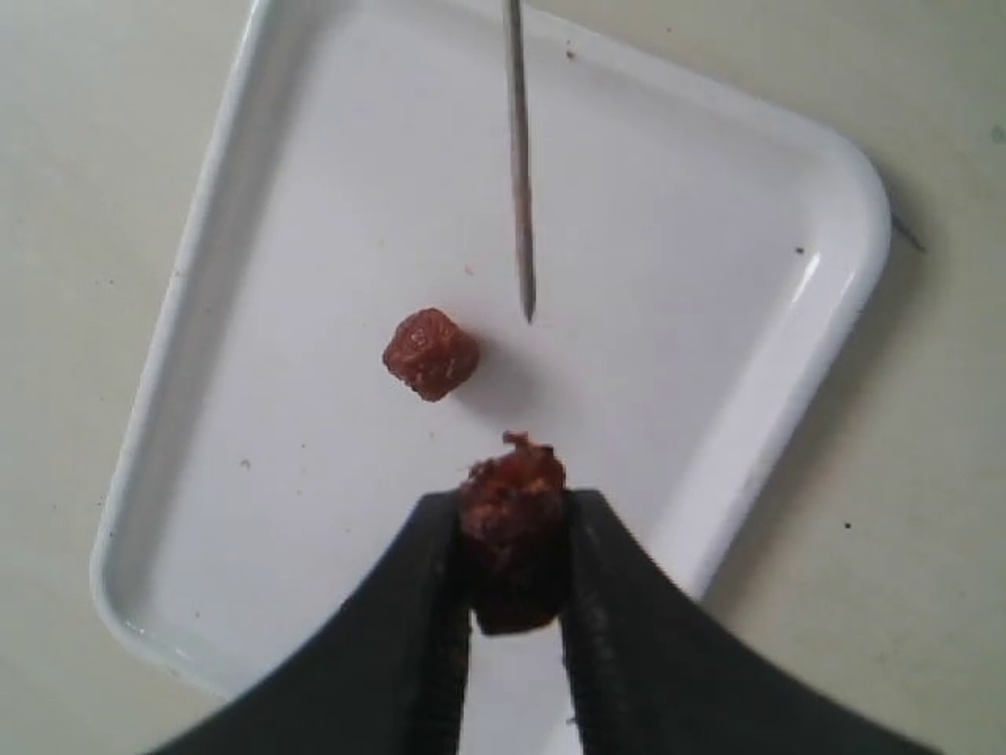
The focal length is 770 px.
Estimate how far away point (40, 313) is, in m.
0.280
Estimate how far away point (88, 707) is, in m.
0.312
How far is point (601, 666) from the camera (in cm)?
8.2
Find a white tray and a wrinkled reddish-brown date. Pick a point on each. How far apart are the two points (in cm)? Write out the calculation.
White tray: pixel (714, 232), depth ≈ 21.8 cm
Wrinkled reddish-brown date: pixel (431, 354), depth ≈ 21.9 cm
Difference across the image ≈ 8.7 cm
Depth difference = 21.9 − 21.8 = 0.1 cm
Straight-line distance = √(difference across the image² + depth difference²) = √(8.7² + 0.1²) = 8.7 cm
